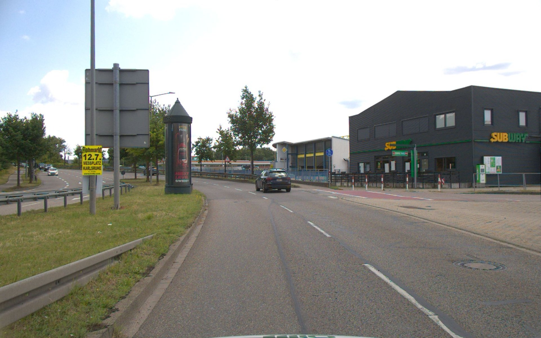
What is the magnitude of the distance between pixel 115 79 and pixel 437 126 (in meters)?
28.3

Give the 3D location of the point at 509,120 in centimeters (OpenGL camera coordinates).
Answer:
(1849, 343, -3588)

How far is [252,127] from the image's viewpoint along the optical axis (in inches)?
1880

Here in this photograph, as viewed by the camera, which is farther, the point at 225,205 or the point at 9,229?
the point at 225,205

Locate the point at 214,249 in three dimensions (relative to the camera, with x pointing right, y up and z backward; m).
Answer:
(-1.22, -1.60, -9.19)

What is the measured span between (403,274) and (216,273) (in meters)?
2.82

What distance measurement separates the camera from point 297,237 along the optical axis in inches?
414

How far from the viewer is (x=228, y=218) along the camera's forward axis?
15.2 metres

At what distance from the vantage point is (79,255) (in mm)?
7792

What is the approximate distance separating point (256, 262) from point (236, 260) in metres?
0.39

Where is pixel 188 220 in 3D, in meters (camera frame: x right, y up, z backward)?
(-2.31, -1.39, -12.20)

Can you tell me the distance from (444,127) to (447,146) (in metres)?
1.66

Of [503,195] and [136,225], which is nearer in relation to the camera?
[136,225]

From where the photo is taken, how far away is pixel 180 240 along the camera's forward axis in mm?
9310

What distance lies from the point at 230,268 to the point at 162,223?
214 inches

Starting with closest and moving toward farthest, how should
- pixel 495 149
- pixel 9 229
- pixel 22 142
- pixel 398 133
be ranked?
pixel 9 229 → pixel 495 149 → pixel 398 133 → pixel 22 142

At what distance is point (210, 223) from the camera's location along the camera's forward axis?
1371 cm

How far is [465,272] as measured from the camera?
21.9 ft

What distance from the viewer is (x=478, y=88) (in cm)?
3465

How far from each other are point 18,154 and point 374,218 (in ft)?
155

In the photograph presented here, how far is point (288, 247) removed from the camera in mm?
9184

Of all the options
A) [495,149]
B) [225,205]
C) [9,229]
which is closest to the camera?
[9,229]

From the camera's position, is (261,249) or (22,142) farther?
(22,142)
